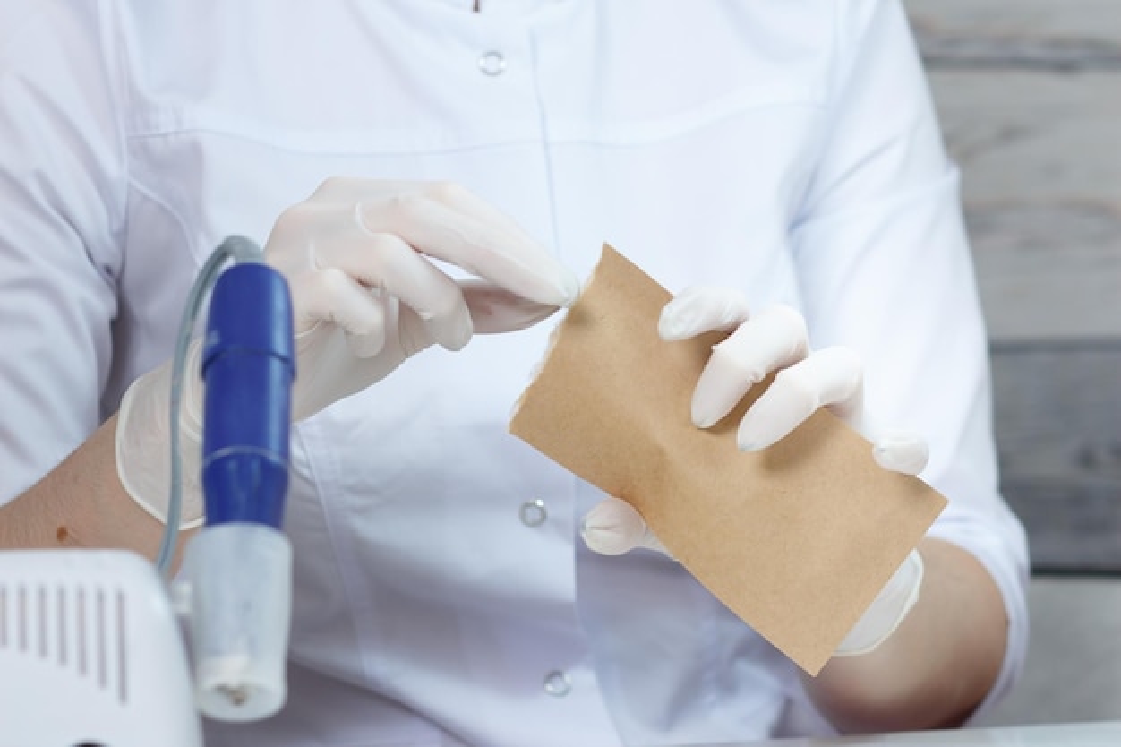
* **foreground pick, the point at (346,439) vs the white latex glove at (360,307):** white latex glove at (360,307)
* **camera depth of the point at (17,208) (centimeters):** 110.6
* **Euclidean distance the white latex glove at (360,307) to the point at (405,20) (centimeters):** 23.9
* **straight-line distance the point at (287,106) to the point at (17,208) (centimeters):** 14.3
* **the point at (405,20) z distance from camera (centimeters):** 116.6
* **measured depth of the point at (287,106) (centimeters):** 115.6
